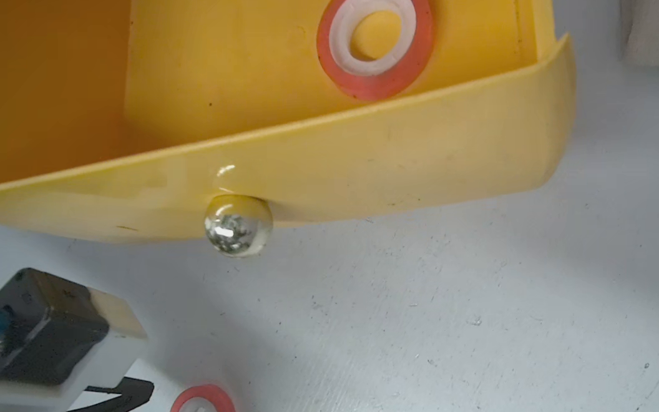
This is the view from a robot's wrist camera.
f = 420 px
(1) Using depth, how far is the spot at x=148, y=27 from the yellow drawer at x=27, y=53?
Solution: 0.060 m.
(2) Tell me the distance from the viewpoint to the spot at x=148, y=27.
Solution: 0.254 m.
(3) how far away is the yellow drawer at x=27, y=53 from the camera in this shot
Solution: 0.215 m.
